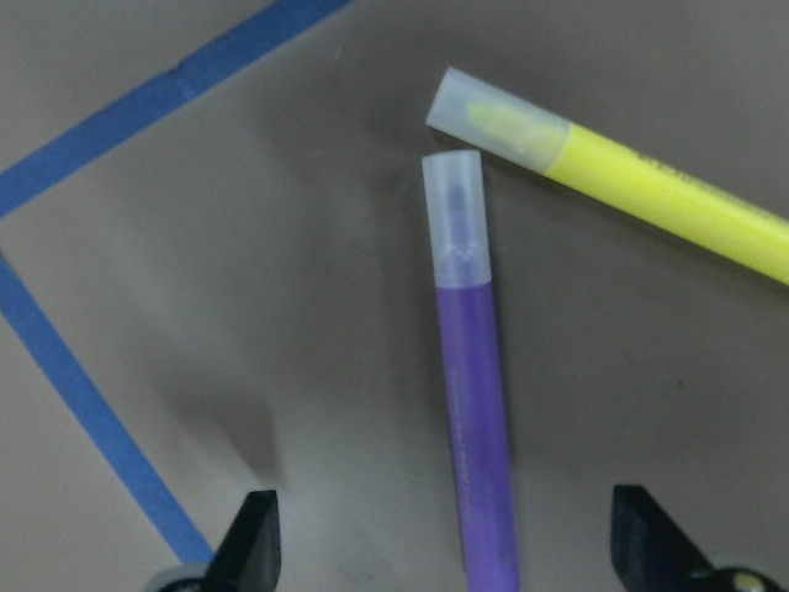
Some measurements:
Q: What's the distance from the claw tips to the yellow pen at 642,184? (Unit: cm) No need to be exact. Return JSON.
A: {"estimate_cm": 10}
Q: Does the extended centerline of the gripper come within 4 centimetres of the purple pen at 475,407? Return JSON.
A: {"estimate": true}
